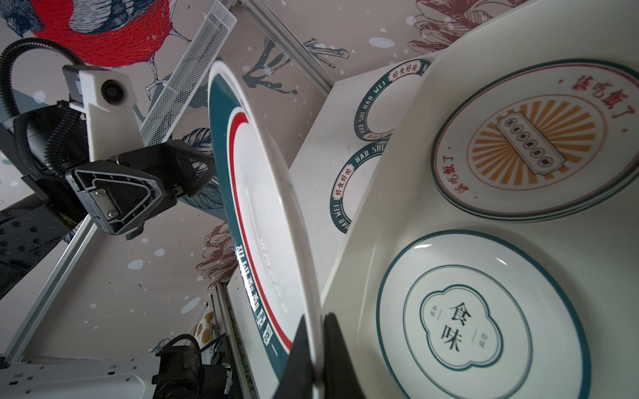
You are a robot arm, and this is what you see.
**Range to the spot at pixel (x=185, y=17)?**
~56.2 centimeters.

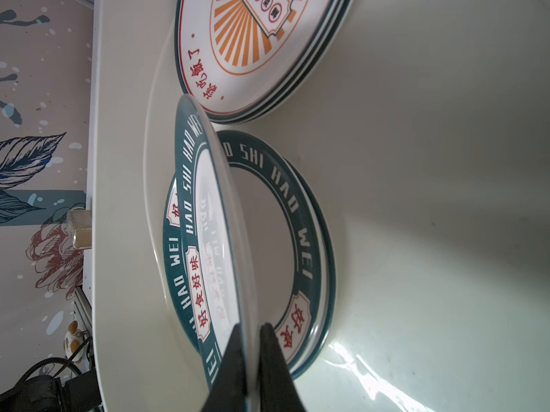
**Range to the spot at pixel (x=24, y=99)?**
~47.3 centimeters.

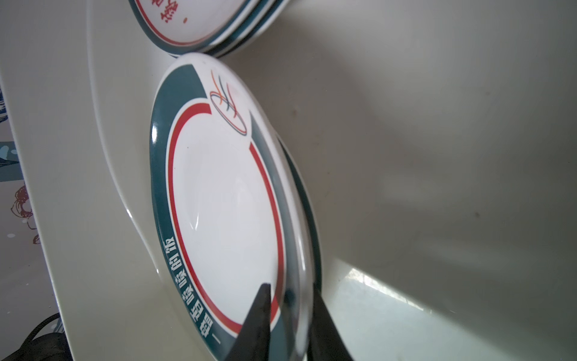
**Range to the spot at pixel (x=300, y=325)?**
~7.4 centimeters.

